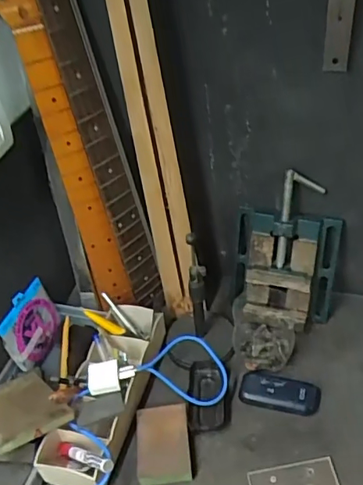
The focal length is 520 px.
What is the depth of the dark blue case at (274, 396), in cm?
76.3
